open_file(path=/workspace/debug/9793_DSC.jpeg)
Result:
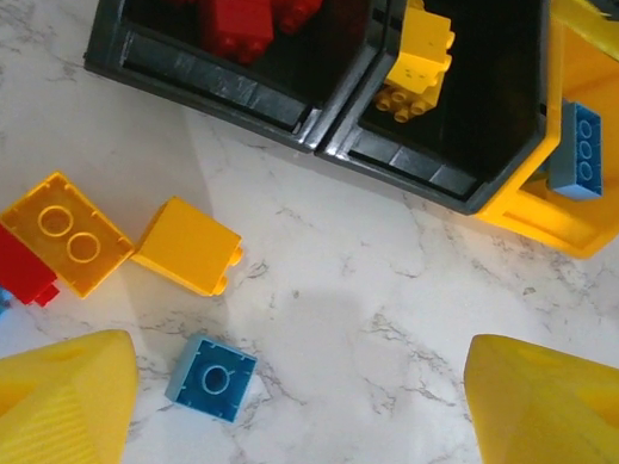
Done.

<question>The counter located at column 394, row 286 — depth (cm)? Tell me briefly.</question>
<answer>The camera is 30.3 centimetres from the counter located at column 394, row 286.</answer>
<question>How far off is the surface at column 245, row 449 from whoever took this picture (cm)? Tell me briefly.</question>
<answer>Approximately 24.4 centimetres.</answer>
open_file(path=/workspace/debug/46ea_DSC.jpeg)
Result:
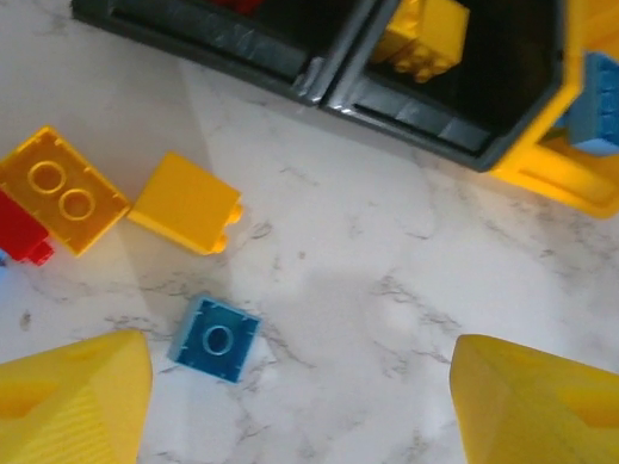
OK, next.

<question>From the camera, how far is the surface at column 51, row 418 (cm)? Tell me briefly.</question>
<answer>Maybe 6.2 centimetres.</answer>
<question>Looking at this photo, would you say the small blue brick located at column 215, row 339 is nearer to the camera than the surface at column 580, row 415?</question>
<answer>No.</answer>
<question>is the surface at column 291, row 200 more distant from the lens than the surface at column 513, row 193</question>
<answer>No.</answer>
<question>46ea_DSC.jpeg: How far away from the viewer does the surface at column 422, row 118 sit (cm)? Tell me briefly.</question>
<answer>Close to 25.9 centimetres.</answer>
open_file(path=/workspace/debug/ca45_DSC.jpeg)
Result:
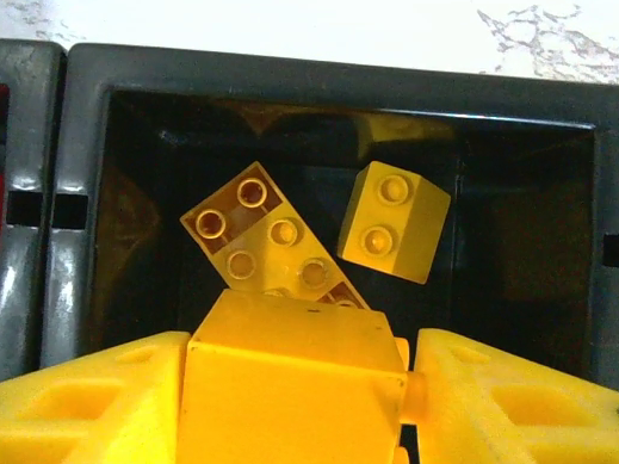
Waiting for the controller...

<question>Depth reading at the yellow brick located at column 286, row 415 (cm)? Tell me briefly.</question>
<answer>Maybe 8.1 centimetres.</answer>
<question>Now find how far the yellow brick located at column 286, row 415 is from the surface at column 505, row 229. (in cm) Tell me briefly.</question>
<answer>Approximately 8.6 centimetres.</answer>
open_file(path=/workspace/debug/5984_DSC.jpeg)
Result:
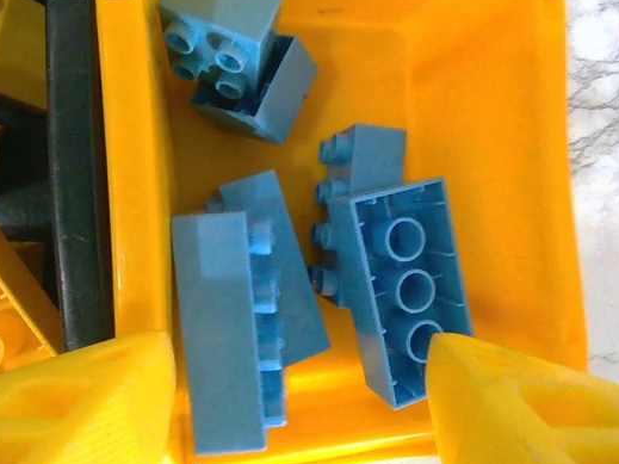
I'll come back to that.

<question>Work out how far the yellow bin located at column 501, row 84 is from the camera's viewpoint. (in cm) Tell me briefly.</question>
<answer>Its depth is about 13.8 centimetres.</answer>
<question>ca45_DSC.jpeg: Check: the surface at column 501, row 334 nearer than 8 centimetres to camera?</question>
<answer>No.</answer>
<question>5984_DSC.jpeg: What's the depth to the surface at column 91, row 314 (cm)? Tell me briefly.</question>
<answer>It's roughly 9.9 centimetres from the lens.</answer>
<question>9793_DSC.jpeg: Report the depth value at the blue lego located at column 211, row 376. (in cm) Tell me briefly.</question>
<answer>It's 22.1 centimetres away.</answer>
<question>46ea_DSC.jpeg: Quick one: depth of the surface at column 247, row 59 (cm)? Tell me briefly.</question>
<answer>Approximately 21.9 centimetres.</answer>
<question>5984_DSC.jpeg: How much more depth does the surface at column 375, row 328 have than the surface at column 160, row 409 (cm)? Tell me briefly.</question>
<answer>4.9 centimetres.</answer>
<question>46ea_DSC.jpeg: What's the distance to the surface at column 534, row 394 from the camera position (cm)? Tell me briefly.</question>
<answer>Close to 6.9 centimetres.</answer>
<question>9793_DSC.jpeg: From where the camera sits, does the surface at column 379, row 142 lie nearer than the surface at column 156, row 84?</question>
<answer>No.</answer>
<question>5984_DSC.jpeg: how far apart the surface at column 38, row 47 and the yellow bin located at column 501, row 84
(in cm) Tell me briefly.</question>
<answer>It's about 14.4 centimetres.</answer>
